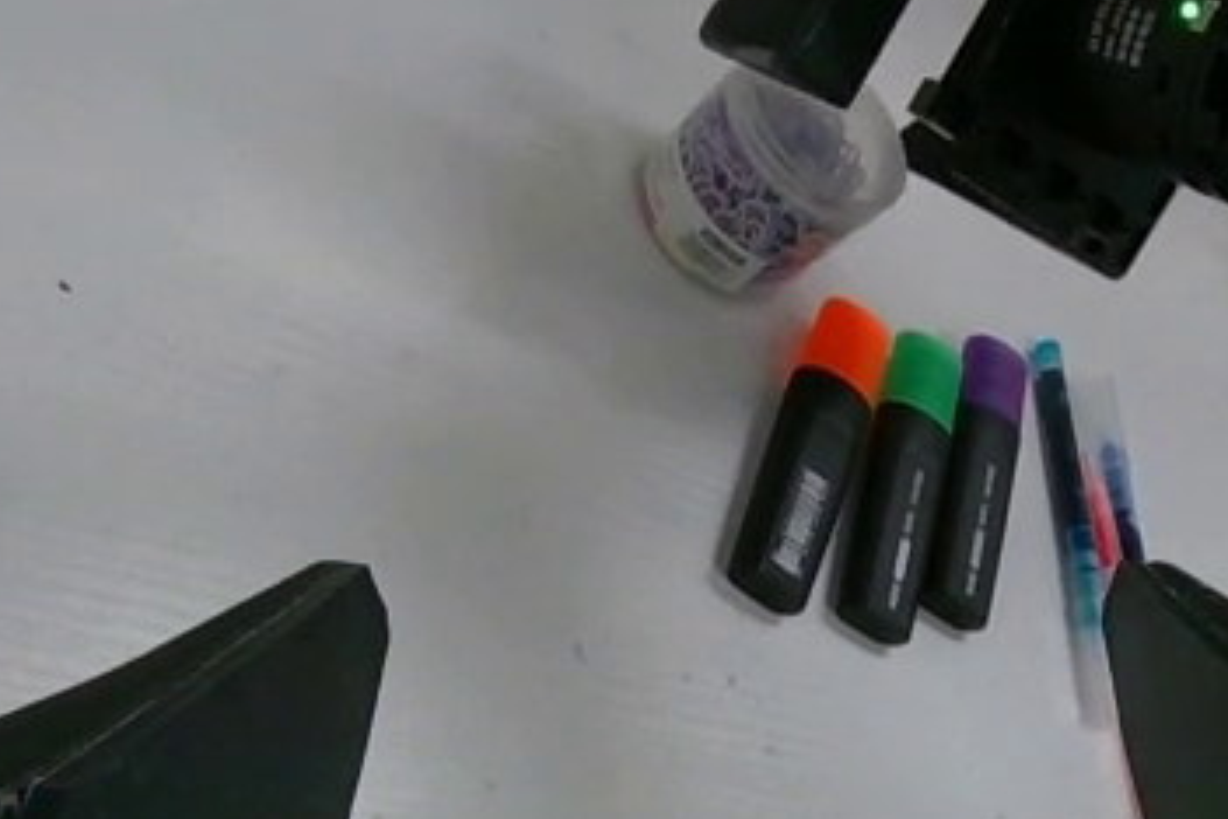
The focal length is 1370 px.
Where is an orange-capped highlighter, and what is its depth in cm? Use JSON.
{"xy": [820, 435], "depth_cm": 37.9}
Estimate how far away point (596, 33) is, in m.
0.417
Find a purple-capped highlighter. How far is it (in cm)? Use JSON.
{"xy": [988, 421], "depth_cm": 43.2}
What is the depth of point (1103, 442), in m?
0.495
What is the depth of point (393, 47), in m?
0.361
